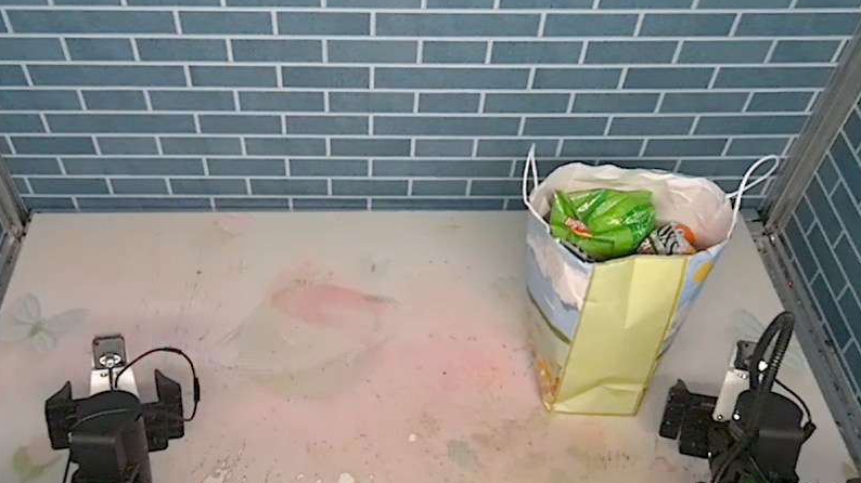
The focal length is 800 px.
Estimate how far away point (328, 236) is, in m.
1.246
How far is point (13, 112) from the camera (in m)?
1.145
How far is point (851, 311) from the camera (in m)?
1.100
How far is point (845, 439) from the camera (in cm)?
101.9
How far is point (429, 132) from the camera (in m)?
1.167
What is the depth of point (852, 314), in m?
1.100
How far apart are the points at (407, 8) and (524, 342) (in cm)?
46.6
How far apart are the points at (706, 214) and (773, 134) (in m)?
0.338
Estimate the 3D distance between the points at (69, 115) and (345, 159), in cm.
40.3
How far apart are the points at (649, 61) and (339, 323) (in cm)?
55.1
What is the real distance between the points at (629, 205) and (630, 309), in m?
0.141
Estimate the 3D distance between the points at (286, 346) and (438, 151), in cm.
37.3
